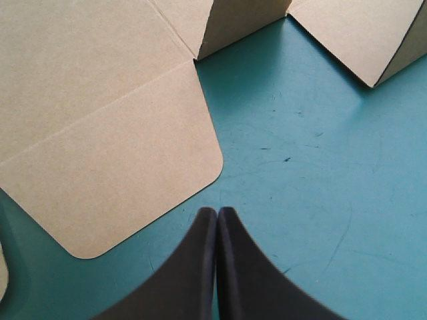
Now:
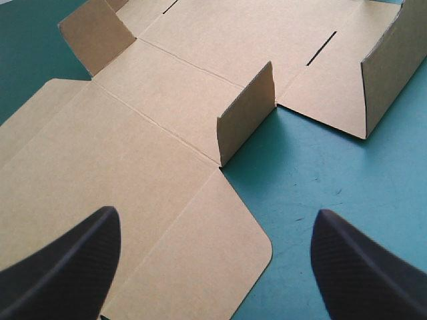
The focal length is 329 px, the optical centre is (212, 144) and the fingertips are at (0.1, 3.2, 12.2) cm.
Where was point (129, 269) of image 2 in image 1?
[40, 134]
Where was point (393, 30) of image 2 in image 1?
out of view
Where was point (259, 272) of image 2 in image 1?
[198, 188]
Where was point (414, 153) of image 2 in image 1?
[415, 122]
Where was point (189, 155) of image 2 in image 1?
[162, 32]
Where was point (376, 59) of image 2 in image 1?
out of view
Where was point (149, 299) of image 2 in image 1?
[54, 175]
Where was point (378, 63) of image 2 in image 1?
out of view
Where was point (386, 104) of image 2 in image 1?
[411, 58]
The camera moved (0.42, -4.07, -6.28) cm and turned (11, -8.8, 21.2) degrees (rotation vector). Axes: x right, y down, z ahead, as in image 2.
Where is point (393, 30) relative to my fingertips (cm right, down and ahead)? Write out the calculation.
Same point in image 1: out of view, so can't triangulate
Depth ≈ 26.9 cm
Right of the camera ≈ 14.6 cm
Down from the camera ≈ -9.2 cm
From the fingertips = (right, down, depth) − fingertips = (14.6, -9.2, 26.9) − (0.1, 3.2, 12.2) = (14.5, -12.4, 14.7) cm
Between the fingers? no
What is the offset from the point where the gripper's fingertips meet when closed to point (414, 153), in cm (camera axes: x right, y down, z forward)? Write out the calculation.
Same point in image 1: (415, 122)
Lens distortion: small
Corrected for the turn = (415, 122) rotated by (-11, 8.8, -21.2) degrees = (474, 96)
Shift in x = 474 − 414 = 60 px
Pixels from centre = 474 − 212 = 262 px
Depth = (focal length × move right − pixels from centre × move ahead) / shift = (329 × 0.42 − 262 × (-6.28)) / 60 = (138.18 − (-1645.36)) / 60 = 1783.54 / 60 = 29.7 cm
Right of the camera ≈ 18.0 cm
Down from the camera ≈ 0.8 cm
From the fingertips = (right, down, depth) − fingertips = (18.0, 0.8, 29.7) − (0.1, 3.2, 12.2) = (17.9, -2.4, 17.5) cm
Between the fingers? no
